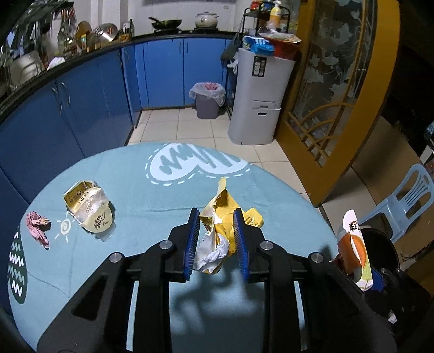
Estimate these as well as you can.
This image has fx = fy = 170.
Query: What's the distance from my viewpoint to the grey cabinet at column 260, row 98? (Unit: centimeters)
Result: 99.9 cm, roughly.
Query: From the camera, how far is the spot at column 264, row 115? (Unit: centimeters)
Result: About 110.6 cm.
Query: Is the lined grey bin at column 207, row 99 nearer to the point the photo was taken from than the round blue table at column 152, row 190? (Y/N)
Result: N.
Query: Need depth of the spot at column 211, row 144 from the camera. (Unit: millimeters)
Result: About 1255 mm from the camera.
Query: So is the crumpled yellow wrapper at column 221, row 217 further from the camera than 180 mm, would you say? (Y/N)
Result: N.
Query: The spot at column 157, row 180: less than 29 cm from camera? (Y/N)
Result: Y.
